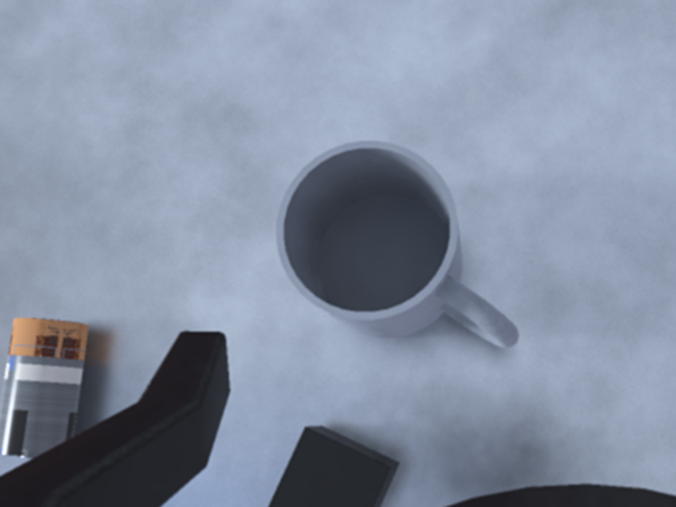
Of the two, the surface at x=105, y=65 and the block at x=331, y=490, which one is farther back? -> The surface at x=105, y=65 is the more distant one.
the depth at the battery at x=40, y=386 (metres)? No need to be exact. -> It's roughly 0.41 m from the lens.
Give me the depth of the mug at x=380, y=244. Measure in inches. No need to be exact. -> Somewhere near 17 in.
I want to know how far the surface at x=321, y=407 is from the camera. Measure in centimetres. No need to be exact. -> 42 cm or so.
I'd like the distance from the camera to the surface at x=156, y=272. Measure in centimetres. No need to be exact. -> Looks like 44 cm.
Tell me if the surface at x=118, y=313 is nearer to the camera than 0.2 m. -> No
